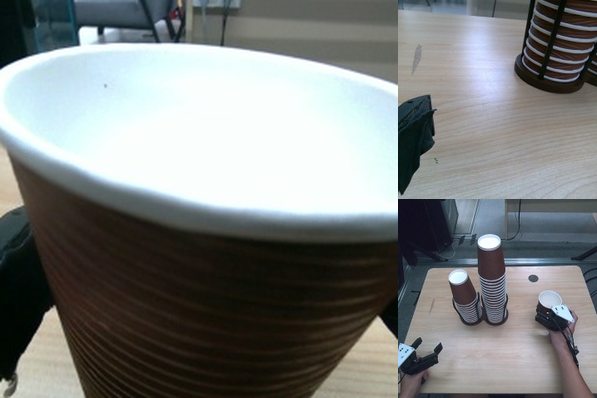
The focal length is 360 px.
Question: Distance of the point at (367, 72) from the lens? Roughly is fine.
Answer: 5 feet

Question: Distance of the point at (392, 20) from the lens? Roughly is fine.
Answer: 4 feet

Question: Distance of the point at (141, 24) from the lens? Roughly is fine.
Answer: 10 feet

